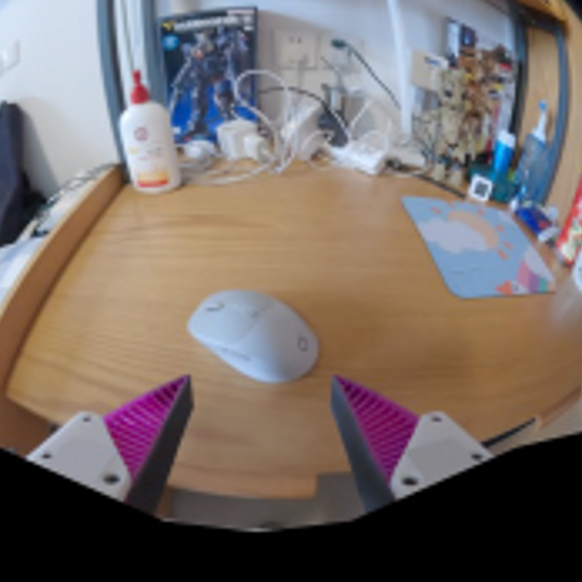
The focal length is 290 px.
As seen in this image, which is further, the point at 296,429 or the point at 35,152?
the point at 35,152

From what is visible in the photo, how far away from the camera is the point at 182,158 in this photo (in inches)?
19.50

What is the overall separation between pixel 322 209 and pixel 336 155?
0.537 ft

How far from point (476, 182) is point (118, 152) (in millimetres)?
652

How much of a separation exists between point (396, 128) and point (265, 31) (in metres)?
0.35

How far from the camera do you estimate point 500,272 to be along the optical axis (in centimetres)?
32.5

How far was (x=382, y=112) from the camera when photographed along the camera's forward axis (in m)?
0.54

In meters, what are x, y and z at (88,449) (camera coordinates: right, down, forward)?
(-0.066, 0.057, 0.069)

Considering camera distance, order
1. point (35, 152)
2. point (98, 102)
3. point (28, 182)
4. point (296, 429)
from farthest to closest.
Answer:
point (28, 182) > point (35, 152) > point (98, 102) > point (296, 429)

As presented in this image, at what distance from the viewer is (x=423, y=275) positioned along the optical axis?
0.32 m

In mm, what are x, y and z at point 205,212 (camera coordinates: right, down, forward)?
(-116, -107, 380)

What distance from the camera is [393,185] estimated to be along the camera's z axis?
458mm

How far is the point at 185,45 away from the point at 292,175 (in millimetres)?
331

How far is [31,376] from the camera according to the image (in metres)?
0.19

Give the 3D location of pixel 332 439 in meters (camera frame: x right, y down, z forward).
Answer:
(0.033, 0.111, 0.196)

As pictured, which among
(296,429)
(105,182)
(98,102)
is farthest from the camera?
(98,102)

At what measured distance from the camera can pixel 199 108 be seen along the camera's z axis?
47.0cm

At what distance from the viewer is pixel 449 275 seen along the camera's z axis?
317 mm

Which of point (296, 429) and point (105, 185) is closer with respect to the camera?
point (296, 429)

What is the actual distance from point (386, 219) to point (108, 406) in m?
0.40

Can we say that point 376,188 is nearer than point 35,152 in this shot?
Yes

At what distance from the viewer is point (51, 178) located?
624mm

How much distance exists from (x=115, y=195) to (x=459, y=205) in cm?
59.7
